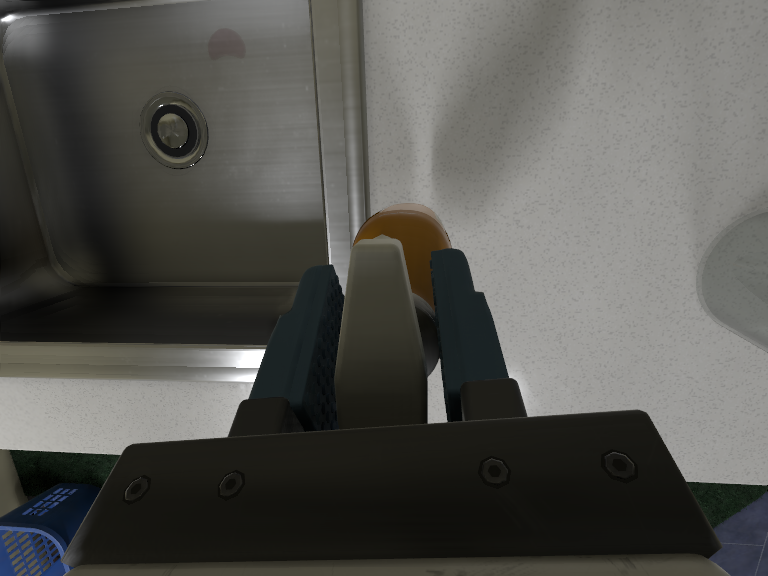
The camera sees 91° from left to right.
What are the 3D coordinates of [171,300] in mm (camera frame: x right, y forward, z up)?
(-270, 477, -16)

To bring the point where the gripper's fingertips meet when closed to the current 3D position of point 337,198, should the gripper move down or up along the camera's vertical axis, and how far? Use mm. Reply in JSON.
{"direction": "up", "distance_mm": 77}

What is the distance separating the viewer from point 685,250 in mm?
292

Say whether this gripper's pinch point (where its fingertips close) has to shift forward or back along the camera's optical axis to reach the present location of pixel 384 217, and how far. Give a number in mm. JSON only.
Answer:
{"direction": "forward", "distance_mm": 30}

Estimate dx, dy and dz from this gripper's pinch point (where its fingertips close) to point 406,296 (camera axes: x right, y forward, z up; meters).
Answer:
(0.002, -0.051, 0.002)

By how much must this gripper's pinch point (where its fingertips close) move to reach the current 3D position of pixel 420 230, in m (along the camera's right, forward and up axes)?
(0.013, 0.024, 0.028)

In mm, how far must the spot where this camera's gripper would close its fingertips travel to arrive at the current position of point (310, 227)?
380

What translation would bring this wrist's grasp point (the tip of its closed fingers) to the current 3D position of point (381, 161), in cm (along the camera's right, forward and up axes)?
(-0.4, 16.5, 10.4)

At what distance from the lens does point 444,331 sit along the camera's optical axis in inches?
3.55

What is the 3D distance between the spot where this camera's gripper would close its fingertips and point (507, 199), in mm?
203

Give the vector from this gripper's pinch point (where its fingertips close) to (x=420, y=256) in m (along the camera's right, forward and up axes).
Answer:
(0.012, 0.018, 0.017)

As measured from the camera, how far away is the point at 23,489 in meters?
1.679

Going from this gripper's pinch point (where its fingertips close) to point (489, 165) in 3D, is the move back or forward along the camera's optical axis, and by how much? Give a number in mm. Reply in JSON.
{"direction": "forward", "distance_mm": 158}

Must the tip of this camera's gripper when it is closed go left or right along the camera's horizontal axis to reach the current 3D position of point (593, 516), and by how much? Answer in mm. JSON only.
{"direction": "right", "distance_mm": 26}

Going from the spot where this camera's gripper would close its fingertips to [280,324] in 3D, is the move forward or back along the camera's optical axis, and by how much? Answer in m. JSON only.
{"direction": "back", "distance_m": 0.029}

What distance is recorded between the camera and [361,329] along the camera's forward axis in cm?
8.3

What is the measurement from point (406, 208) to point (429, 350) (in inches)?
3.28

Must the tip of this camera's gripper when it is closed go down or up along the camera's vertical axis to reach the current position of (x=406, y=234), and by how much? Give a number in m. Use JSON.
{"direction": "up", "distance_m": 0.026}
